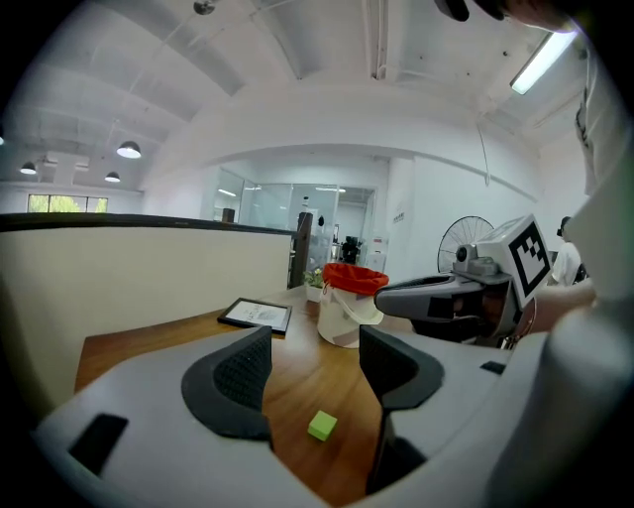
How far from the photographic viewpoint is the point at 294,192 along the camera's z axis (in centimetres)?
381.6

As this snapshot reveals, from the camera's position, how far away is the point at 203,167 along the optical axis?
2349mm

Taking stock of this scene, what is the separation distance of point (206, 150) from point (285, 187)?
2.139 m

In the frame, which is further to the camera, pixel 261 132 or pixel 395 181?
pixel 395 181

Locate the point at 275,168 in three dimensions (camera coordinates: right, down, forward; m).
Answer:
(-1.158, -2.378, 3.712)

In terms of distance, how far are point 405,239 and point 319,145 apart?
1592mm

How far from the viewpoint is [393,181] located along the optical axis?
8.488ft

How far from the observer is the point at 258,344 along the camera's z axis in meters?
0.069

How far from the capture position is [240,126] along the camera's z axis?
6.205ft

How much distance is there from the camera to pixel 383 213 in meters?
3.250

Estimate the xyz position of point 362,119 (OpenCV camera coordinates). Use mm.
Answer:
(547, -1671, 1441)

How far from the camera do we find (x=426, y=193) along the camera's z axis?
1394mm

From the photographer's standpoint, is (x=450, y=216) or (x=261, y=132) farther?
(x=261, y=132)

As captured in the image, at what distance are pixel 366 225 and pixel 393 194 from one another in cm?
174.9

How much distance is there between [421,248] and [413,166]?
0.995m

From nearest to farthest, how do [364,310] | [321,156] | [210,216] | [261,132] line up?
1. [364,310]
2. [261,132]
3. [210,216]
4. [321,156]

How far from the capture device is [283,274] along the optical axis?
3.979 feet
